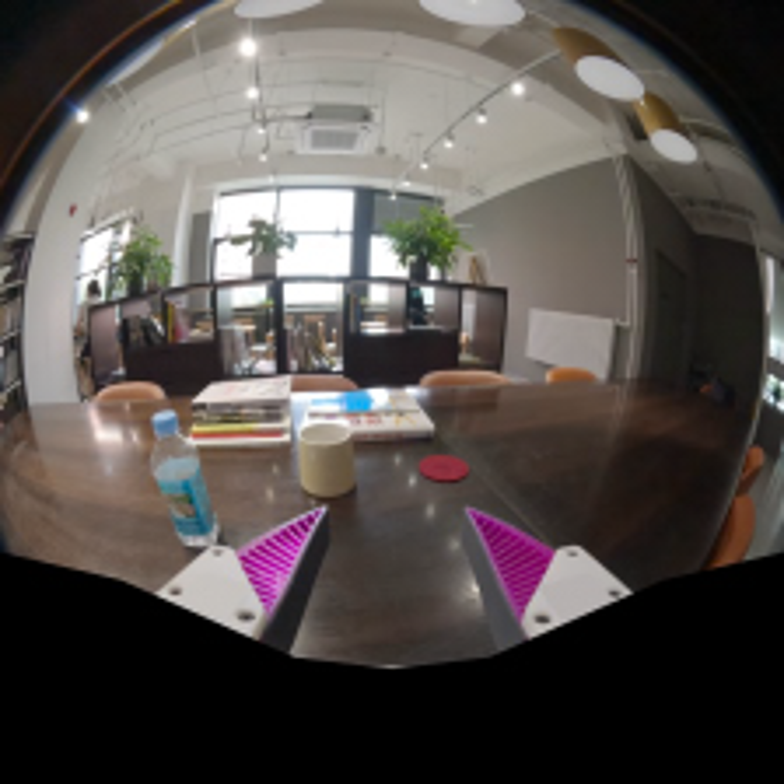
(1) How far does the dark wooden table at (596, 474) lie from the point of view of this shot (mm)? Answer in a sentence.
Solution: The dark wooden table at (596, 474) has a depth from the camera of 480 millimetres.
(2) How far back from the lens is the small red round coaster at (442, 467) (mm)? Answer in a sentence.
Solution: Seen from the camera, the small red round coaster at (442, 467) lies at a depth of 525 millimetres.
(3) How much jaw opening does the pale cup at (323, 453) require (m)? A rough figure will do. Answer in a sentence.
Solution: To fit around the pale cup at (323, 453), the fingers should spread 0.08 metres.
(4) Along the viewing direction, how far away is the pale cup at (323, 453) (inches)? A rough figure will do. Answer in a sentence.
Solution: The pale cup at (323, 453) is at a depth of 16 inches.
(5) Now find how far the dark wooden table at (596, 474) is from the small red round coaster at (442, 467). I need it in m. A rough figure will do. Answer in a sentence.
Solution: distance from the small red round coaster at (442, 467) to the dark wooden table at (596, 474) is roughly 0.31 metres
